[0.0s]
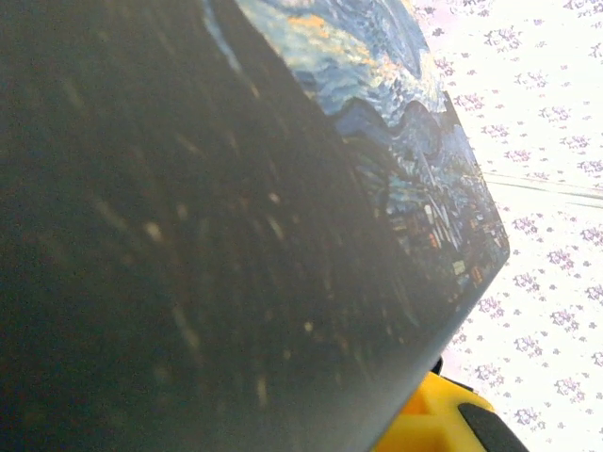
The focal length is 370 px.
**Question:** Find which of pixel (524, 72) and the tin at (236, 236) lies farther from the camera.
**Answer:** Pixel (524, 72).

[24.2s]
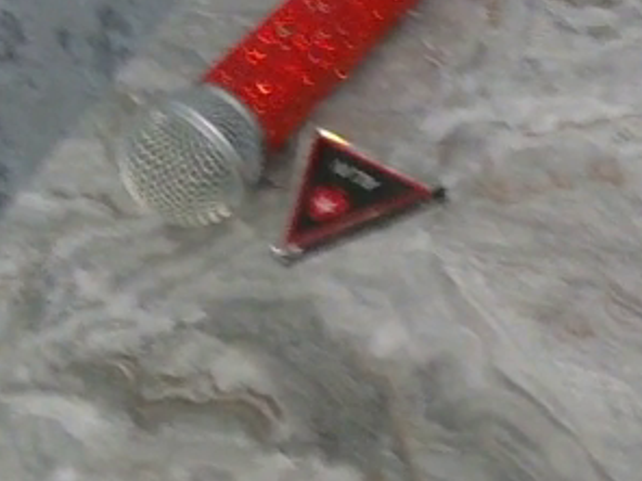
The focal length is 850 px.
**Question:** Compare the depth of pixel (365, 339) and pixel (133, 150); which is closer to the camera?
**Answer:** Pixel (365, 339).

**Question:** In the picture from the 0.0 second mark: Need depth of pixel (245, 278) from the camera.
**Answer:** 4.7 cm.

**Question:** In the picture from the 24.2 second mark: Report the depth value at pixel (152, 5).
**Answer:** 53.0 cm.

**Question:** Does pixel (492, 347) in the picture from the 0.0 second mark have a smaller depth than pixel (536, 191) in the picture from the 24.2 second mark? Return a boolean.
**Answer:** False

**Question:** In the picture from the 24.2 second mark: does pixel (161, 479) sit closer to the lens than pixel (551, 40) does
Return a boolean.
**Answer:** True

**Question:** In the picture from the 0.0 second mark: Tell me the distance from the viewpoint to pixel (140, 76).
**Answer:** 4.3 cm.

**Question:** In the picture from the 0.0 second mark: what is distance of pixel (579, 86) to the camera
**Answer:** 56.6 cm.

